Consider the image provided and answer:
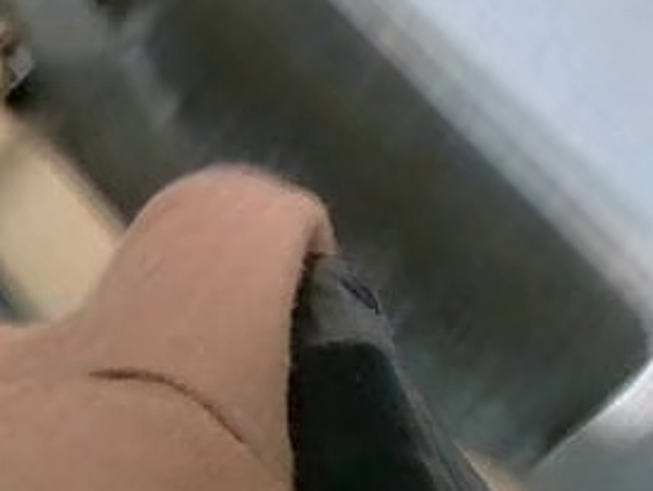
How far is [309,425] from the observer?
0.066 meters

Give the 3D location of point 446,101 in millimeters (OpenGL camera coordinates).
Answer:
(56, 69, -478)

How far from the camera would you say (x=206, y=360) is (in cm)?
6.3

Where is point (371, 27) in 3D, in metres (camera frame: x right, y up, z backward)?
(0.021, 0.107, -0.484)

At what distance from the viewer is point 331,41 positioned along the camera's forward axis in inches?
19.06

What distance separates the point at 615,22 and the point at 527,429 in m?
0.261

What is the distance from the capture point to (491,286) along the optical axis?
0.461m

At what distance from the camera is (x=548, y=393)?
44.8 cm

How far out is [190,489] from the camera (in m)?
0.059

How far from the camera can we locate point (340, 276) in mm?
83

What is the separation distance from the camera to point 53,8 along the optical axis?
0.498m

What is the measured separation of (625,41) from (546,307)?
0.202 metres

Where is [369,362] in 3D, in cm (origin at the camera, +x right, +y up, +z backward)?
(0.3, -0.8, -7.1)

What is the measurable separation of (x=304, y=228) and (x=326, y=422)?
1.9 cm

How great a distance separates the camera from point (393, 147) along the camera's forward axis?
476mm
